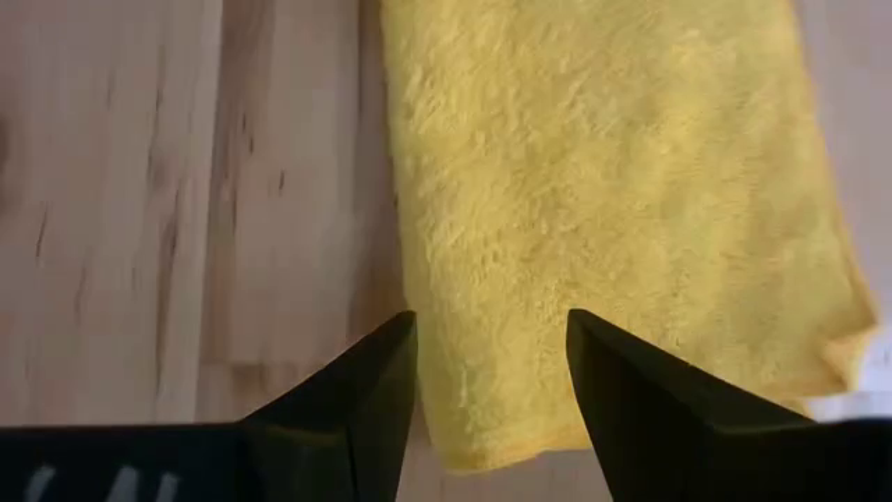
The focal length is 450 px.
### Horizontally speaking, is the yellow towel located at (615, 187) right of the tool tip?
yep

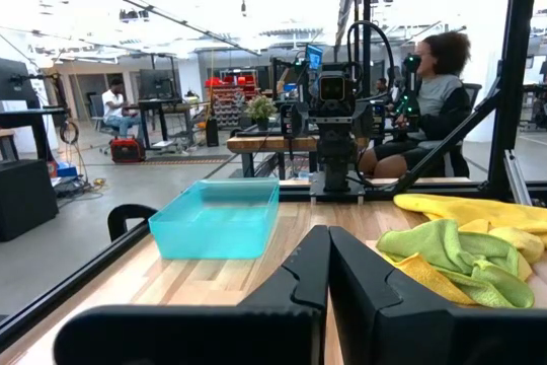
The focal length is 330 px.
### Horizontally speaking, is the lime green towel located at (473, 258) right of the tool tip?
yep

